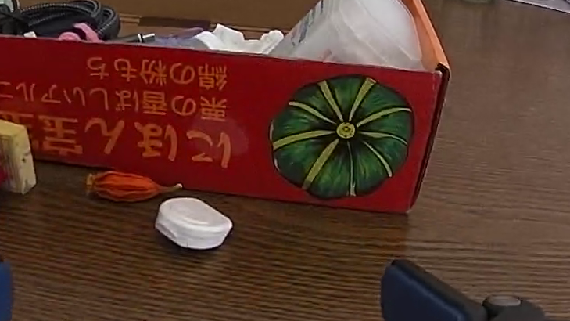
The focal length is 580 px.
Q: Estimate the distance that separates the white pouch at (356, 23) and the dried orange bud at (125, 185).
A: ~12.3 centimetres.
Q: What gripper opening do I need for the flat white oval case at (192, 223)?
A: ~2.9 centimetres.
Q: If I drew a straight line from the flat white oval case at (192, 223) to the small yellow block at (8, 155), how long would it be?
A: ~9.2 centimetres.
